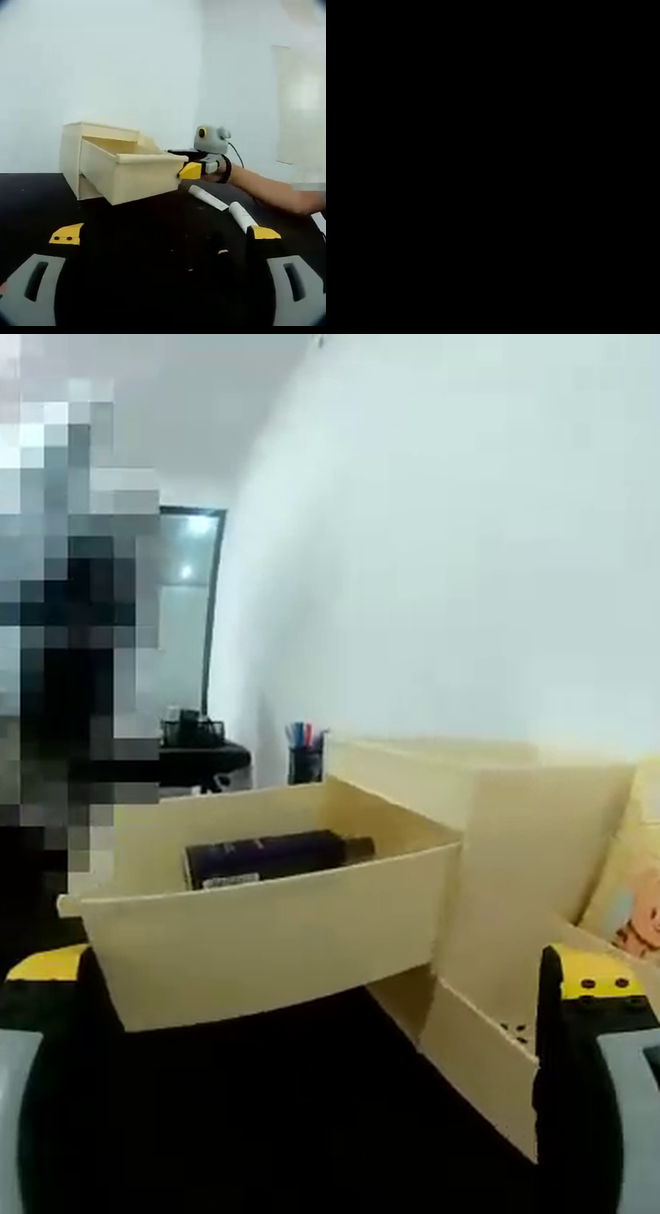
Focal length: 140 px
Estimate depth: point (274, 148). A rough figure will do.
57 cm.

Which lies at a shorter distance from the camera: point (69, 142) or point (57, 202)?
Point (57, 202) is closer to the camera.

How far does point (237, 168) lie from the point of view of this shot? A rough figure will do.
I'd say 33 cm.

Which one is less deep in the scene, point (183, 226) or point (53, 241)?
Looks like point (53, 241).

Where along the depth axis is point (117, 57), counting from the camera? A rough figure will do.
It's roughly 41 cm from the lens.

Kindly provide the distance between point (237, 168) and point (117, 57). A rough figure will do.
That's roughly 54 cm.

